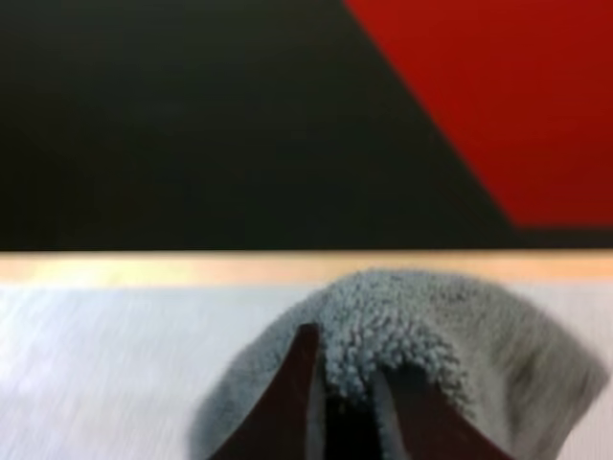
- closest to cam between the spot at x=55, y=309 and the spot at x=132, y=44?
- The nearer one is the spot at x=55, y=309.
- closest to cam between the spot at x=21, y=379 and the spot at x=45, y=239?
- The nearer one is the spot at x=21, y=379.
- closest to cam between the spot at x=492, y=111 and the spot at x=26, y=102?
- The nearer one is the spot at x=492, y=111.
- Let me check the distance from the spot at x=26, y=102 to the spot at x=425, y=24.
- My estimate is 568mm.
- How long would a straight line from the spot at x=55, y=309 to the spot at x=21, y=379 be?
- Roughly 87mm.
- Guess how far the spot at x=425, y=24 is from the lens.
- Roughly 666mm.
- From the spot at x=492, y=111, how far is the spot at x=132, y=44?
- About 475mm.
